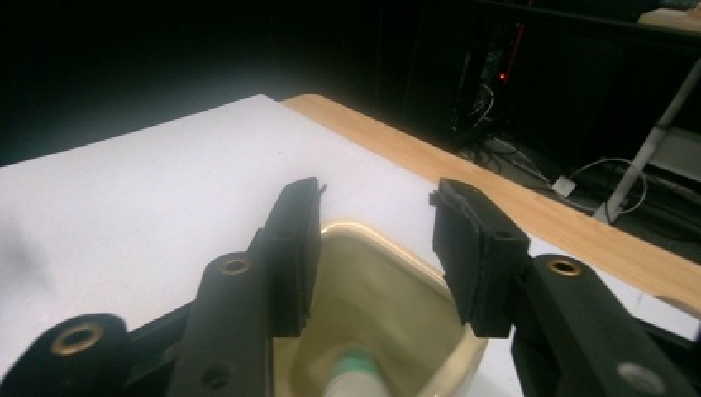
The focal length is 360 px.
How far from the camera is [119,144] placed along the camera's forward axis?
418mm

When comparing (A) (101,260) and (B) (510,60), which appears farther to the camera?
(B) (510,60)

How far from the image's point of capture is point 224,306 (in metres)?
0.061

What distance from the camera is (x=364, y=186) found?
36.9 centimetres

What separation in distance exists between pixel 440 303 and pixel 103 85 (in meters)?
0.701

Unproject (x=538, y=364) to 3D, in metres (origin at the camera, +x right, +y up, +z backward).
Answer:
(0.036, -0.031, -0.068)

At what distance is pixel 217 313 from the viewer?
0.195 ft

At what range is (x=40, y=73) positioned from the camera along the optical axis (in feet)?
1.796

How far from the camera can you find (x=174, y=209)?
330 mm

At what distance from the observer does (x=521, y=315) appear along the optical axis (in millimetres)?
73

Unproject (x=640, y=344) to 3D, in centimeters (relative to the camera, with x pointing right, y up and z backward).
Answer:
(4.2, -2.1, -5.2)

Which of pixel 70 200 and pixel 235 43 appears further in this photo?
pixel 235 43

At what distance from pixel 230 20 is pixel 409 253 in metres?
0.806

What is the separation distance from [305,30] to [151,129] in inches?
26.35

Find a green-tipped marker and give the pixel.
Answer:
(354, 373)

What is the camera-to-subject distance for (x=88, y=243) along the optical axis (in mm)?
292

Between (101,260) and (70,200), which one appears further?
(70,200)

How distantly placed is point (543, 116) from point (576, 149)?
22.4 cm
